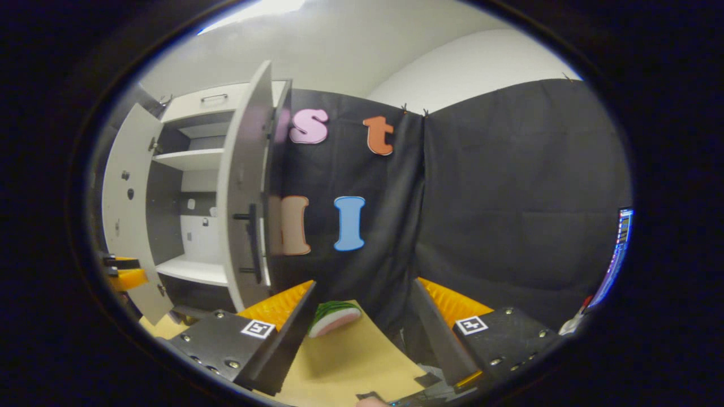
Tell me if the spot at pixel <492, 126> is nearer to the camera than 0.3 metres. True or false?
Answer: False.
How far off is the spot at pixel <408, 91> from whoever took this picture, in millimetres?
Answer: The depth is 1246 millimetres.
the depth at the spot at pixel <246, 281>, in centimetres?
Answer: Roughly 24.8 centimetres from the viewpoint.
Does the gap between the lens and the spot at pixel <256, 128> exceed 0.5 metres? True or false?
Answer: False.
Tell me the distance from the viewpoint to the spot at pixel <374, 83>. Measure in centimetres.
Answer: It's about 175.0 centimetres away.
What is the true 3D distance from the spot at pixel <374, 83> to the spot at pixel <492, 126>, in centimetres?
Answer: 178.2 centimetres or so.
